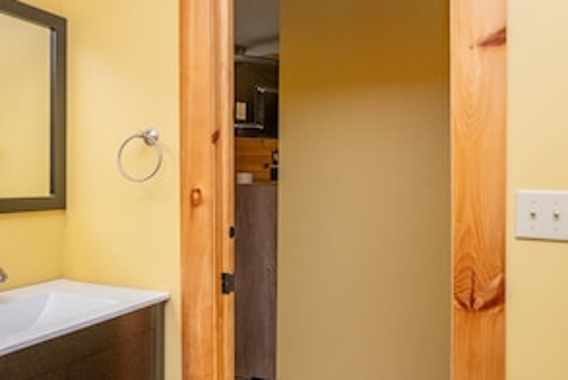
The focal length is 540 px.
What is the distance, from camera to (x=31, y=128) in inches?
69.7

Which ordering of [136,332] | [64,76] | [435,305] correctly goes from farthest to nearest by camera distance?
[435,305], [64,76], [136,332]

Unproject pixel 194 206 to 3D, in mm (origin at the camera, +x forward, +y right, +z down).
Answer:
(1634, -281, 56)

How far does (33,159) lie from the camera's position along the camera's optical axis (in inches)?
69.9

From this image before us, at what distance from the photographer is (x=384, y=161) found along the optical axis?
259 centimetres

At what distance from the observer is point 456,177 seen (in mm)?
1344

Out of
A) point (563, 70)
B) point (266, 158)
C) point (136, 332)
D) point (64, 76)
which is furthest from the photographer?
point (266, 158)

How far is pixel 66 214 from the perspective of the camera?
6.21 feet

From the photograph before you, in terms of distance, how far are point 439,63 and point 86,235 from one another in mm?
1688

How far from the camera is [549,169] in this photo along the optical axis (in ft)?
4.19

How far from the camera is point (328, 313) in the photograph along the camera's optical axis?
270 cm

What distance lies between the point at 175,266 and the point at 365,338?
4.20 ft

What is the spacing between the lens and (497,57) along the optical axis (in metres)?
1.31

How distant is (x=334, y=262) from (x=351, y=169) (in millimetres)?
467

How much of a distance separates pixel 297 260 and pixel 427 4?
4.38 feet

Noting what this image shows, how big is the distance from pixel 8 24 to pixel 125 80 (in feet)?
1.33

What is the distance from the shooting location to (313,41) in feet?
9.01

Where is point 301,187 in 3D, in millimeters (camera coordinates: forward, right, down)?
(2765, 75, -5)

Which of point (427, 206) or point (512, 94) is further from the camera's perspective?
point (427, 206)

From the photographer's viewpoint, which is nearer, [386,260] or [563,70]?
[563,70]

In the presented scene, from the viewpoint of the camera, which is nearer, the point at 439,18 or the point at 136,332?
the point at 136,332

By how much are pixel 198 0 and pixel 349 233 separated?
55.6 inches

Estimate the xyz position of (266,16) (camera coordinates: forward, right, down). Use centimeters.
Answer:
(450, -17, -140)
